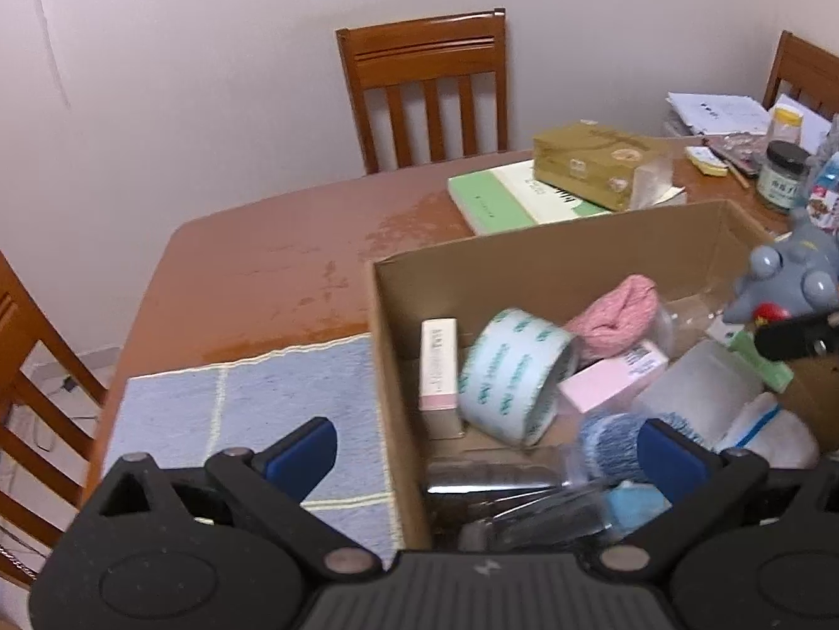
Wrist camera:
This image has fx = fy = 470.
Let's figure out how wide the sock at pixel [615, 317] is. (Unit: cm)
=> 4.3 centimeters
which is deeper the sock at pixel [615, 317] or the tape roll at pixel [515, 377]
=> the sock
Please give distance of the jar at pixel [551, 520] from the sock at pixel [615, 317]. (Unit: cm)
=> 14.1 centimeters
